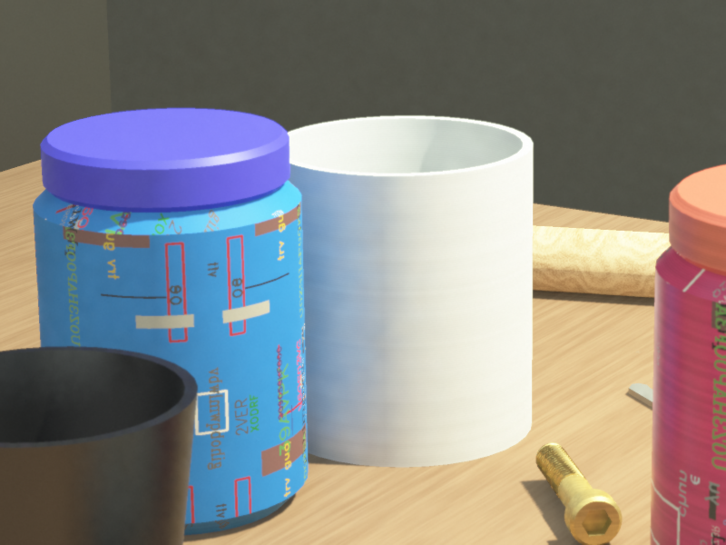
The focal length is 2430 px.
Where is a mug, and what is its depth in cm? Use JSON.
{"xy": [416, 288], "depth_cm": 74.6}
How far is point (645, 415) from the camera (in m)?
0.805
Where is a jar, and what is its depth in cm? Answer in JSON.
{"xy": [188, 283], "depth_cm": 68.4}
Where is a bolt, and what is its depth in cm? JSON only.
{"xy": [579, 499], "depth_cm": 69.5}
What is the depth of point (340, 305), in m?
0.752
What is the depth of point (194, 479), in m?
0.700
